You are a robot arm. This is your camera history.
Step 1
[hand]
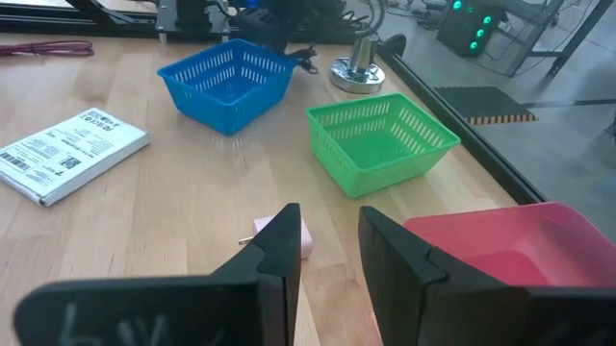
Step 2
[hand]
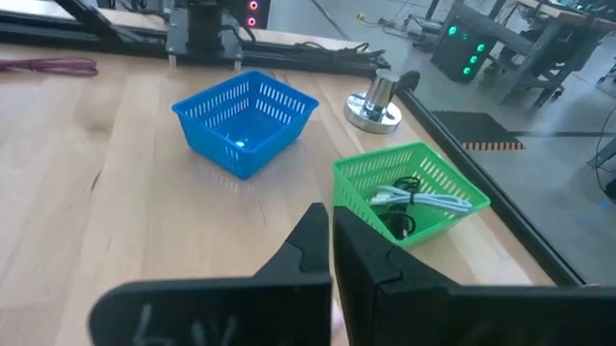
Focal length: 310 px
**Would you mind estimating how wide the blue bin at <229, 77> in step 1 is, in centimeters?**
Roughly 17.4 centimeters.

